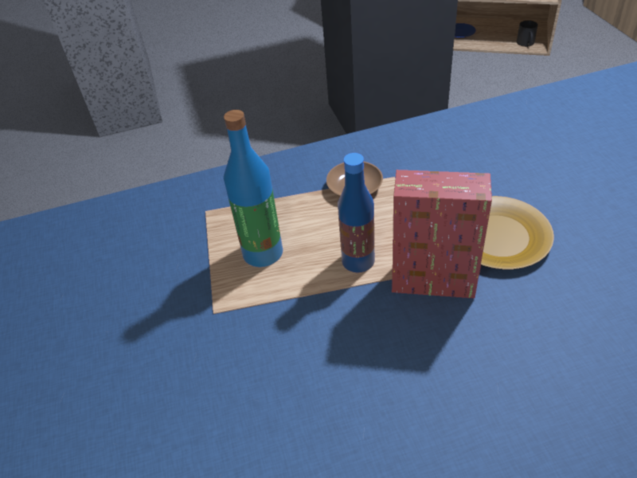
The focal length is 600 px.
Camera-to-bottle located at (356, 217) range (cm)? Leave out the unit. 96.8
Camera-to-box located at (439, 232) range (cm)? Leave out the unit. 90.7
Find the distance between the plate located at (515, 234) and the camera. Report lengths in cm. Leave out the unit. 109.7
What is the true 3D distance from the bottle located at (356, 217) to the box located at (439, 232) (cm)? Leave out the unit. 13.7
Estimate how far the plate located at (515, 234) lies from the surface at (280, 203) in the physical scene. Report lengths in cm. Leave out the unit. 45.3
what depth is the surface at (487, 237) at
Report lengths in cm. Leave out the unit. 109.8
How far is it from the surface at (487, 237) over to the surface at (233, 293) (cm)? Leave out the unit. 47.0
